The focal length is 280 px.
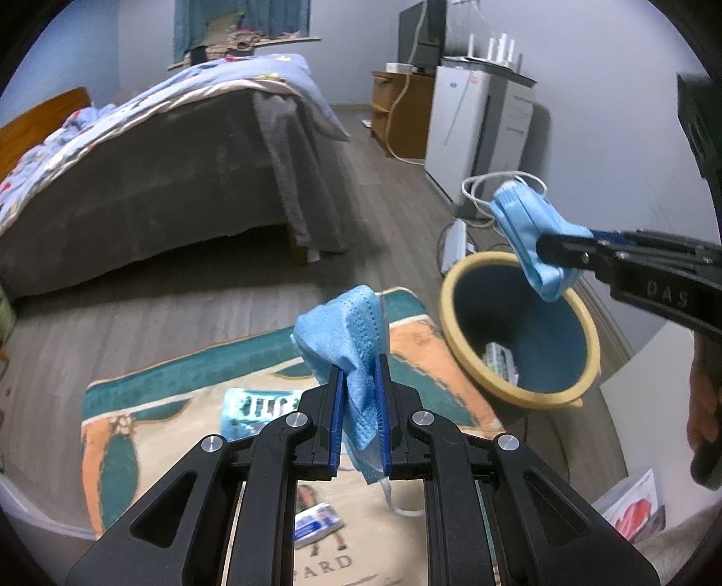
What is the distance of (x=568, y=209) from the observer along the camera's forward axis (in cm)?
70.1

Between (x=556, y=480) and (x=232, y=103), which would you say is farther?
(x=232, y=103)

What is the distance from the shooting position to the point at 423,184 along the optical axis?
1177 millimetres

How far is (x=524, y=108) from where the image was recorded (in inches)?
25.94

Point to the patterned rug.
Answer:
(135, 450)

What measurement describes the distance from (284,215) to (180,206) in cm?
27.0

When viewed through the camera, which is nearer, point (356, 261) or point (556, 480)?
point (556, 480)

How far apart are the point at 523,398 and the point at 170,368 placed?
409 mm

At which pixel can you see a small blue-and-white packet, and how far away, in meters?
[315, 525], 0.182 meters

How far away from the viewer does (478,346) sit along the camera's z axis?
1.652 feet

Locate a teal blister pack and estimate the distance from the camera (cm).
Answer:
(259, 405), 25.8 cm

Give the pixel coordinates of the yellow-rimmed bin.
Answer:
(518, 333)

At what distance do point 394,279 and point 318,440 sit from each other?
2.261ft

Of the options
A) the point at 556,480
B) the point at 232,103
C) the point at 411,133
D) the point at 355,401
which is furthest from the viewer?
the point at 411,133

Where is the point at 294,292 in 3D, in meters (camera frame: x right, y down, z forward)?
(-0.170, -0.012, 0.697)

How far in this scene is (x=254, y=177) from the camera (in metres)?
0.542

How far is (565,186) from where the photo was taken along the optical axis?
2.256ft

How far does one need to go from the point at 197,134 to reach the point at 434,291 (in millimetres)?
705

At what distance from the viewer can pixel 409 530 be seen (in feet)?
0.608

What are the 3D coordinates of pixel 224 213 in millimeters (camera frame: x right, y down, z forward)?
(-331, -202, 590)

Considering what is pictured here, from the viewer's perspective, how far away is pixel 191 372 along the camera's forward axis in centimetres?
27.6
